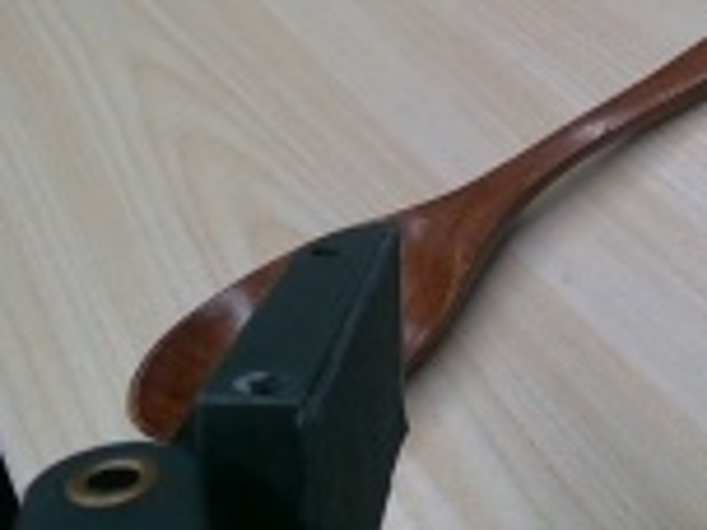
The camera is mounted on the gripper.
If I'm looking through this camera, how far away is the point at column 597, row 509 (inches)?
6.4 in
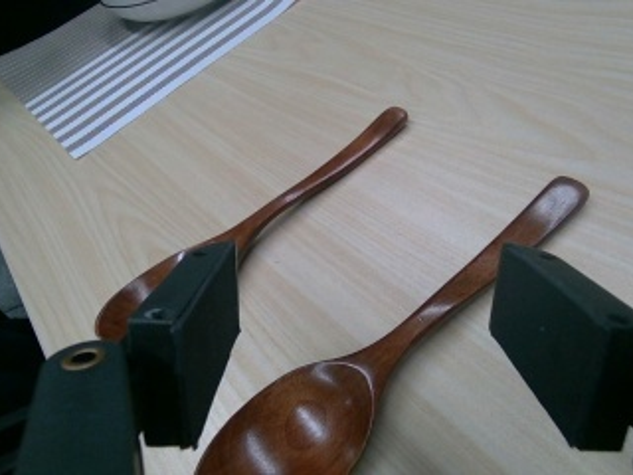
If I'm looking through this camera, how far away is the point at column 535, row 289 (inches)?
3.3 in
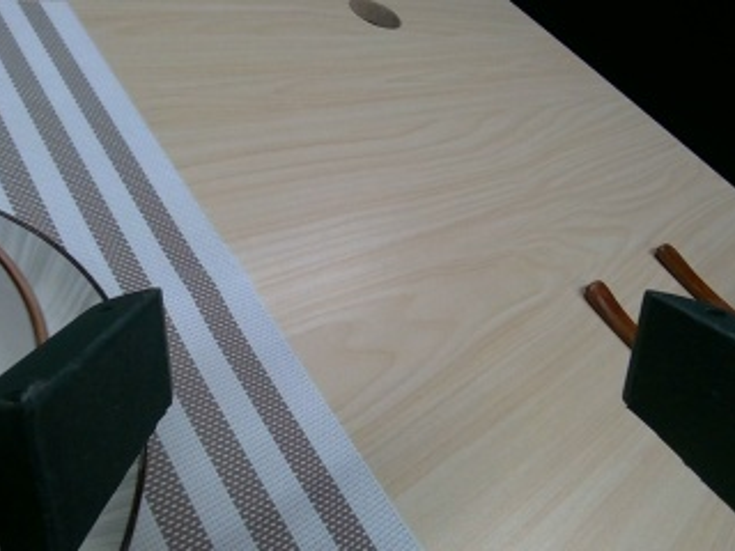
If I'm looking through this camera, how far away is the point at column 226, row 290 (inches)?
8.3 in
